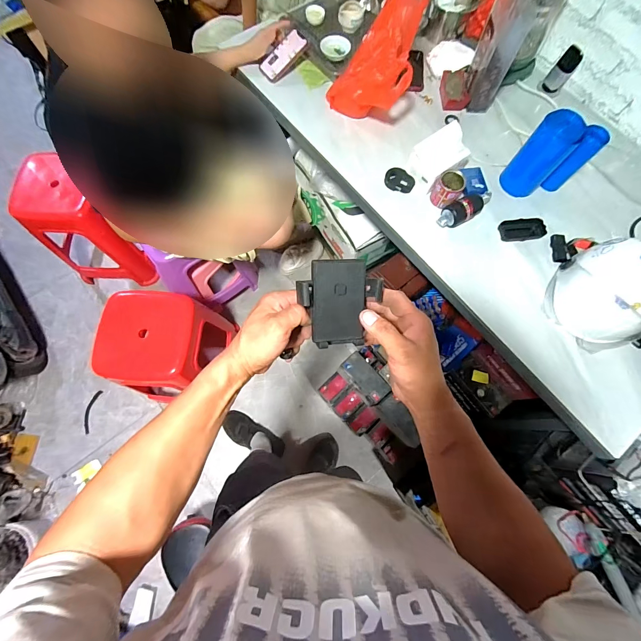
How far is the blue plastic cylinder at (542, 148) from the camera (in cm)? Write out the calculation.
Opposite edges: (575, 112), (509, 195)
Actual size ≈ 25.4 cm
Apparent size = √((575 − 509)² + (195 − 112)²) = 106 px
Focal length ≈ 320 px
Depth = focal length × actual size / apparent size = 320 × 25.4 / 106 = 76.7 cm
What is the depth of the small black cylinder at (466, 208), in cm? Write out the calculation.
Opposite edges: (437, 223), (490, 195)
Actual size ≈ 15.0 cm
Apparent size = √((490 − 437)² + (223 − 195)²) = 60 px
Depth = focal length × actual size / apparent size = 320 × 15.0 / 60 = 80.0 cm
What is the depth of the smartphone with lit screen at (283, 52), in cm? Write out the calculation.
Opposite edges: (303, 36), (265, 77)
Actual size ≈ 15.9 cm
Apparent size = √((303 − 265)² + (77 − 36)²) = 56 px
Depth = focal length × actual size / apparent size = 320 × 15.9 / 56 = 90.9 cm
